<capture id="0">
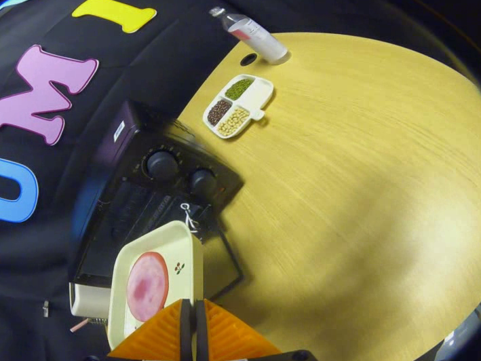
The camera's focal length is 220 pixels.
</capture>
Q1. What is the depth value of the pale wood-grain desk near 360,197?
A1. approximately 227 mm

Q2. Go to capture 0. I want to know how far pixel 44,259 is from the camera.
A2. approximately 613 mm

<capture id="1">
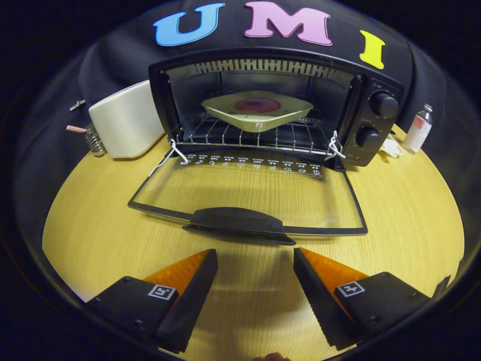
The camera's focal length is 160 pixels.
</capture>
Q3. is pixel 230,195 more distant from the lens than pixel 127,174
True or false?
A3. false

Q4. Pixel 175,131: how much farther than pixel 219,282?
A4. approximately 103 mm

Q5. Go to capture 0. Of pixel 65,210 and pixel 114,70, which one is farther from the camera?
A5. pixel 65,210

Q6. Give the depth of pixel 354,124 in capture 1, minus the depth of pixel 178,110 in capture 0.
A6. -599 mm

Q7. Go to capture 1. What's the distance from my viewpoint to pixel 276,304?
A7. approximately 111 mm

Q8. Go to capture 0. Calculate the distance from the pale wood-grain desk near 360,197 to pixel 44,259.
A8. approximately 1096 mm

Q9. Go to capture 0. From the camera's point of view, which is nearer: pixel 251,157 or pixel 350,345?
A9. pixel 350,345

